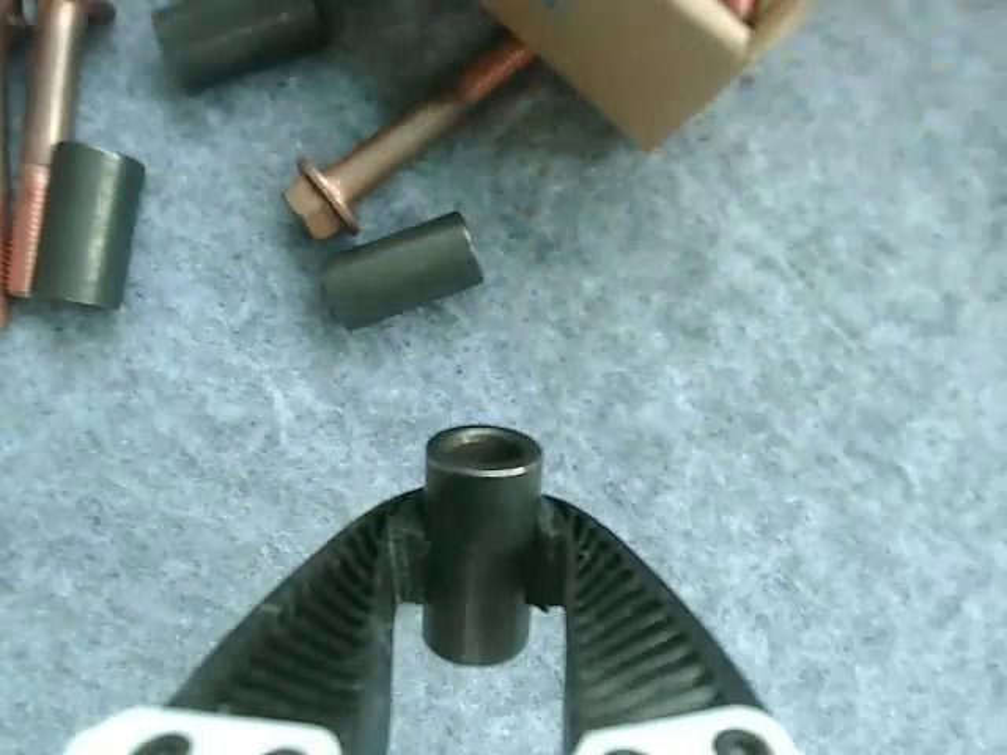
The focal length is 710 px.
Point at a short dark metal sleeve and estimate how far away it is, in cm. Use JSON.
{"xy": [483, 471], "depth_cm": 10.3}
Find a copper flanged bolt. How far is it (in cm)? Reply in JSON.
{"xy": [60, 22], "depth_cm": 15.4}
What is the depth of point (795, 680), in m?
0.182
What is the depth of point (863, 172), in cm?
18.0
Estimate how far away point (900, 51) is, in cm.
18.0
